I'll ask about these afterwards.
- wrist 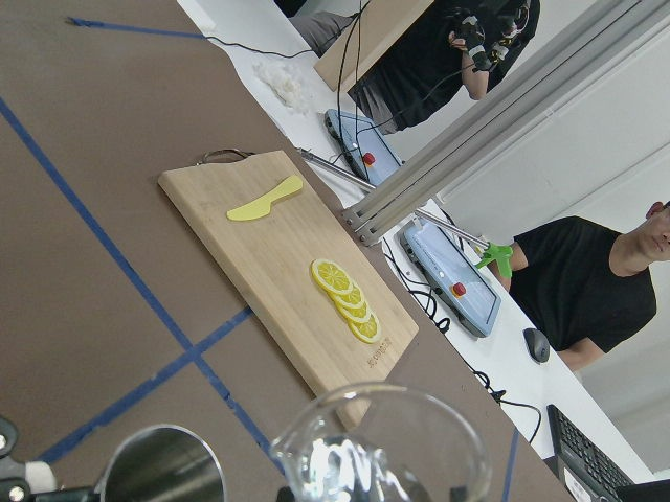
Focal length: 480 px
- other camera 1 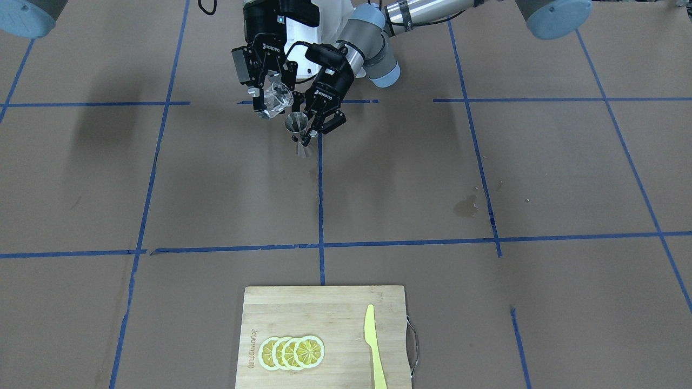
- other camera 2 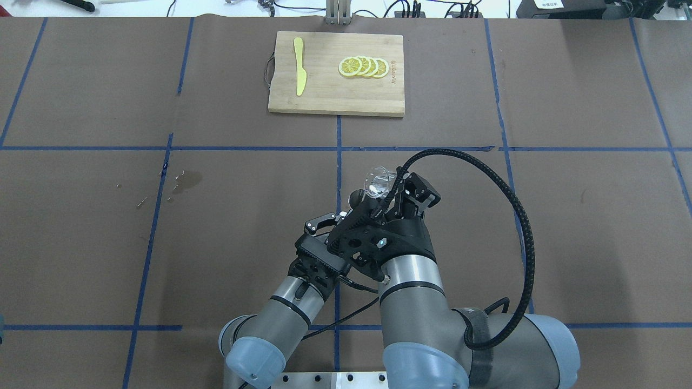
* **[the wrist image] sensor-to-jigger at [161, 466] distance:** 18.5 cm.
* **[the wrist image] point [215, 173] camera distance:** 56.5 cm.
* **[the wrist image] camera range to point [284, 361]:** 49.8 cm.
